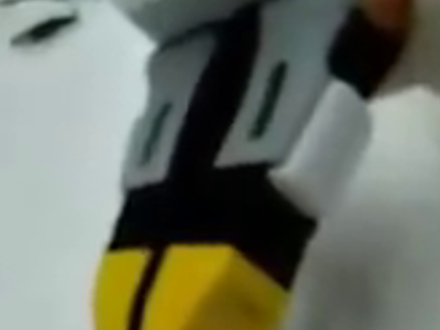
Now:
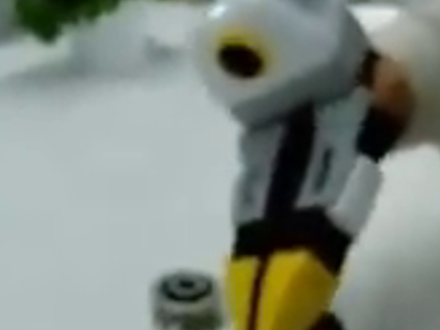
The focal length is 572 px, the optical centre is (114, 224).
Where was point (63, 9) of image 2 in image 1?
out of view
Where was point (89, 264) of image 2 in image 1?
out of view
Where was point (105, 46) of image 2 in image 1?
out of view
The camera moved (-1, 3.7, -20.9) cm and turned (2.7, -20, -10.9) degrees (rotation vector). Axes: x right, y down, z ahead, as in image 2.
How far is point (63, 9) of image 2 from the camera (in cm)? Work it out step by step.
Match in image 1: out of view, so can't triangulate
Estimated depth ≈ 91.0 cm
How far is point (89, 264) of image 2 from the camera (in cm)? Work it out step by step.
Match in image 1: out of view, so can't triangulate
Estimated depth ≈ 39.2 cm
